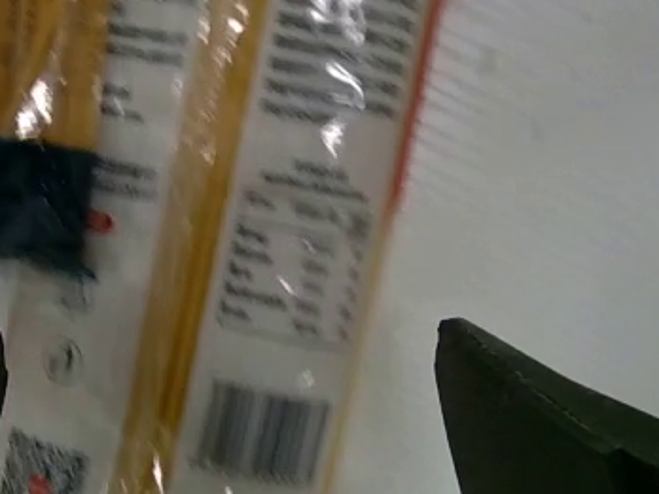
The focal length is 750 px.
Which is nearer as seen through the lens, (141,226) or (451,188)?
(141,226)

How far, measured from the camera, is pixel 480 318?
19.0 centimetres

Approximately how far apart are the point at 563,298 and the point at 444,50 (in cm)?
6.7

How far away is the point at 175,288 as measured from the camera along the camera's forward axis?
0.516 feet

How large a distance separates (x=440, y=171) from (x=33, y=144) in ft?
0.313

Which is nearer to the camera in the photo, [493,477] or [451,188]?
[493,477]

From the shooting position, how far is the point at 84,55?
150 mm

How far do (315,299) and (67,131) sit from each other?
0.063 metres

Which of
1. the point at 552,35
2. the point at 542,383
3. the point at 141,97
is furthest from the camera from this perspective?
the point at 552,35

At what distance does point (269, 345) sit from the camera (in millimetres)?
158

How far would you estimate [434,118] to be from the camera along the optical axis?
18.5cm

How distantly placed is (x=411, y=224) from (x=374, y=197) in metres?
0.029

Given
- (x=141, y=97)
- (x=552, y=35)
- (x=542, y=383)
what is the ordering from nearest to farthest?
(x=542, y=383) → (x=141, y=97) → (x=552, y=35)

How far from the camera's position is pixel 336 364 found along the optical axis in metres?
0.162

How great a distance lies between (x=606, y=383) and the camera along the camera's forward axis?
0.637 ft

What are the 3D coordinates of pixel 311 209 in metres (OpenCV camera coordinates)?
(-0.004, -0.008, 0.156)

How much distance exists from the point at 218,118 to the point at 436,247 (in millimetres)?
66

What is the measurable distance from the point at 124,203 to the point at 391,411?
0.085 m

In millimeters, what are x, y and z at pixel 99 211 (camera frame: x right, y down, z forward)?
(-49, -8, 157)

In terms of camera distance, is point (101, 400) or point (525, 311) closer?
point (101, 400)

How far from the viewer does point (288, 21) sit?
0.497 feet

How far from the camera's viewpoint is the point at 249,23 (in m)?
0.151

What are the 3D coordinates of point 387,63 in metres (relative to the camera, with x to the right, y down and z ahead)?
(0.012, -0.038, 0.156)
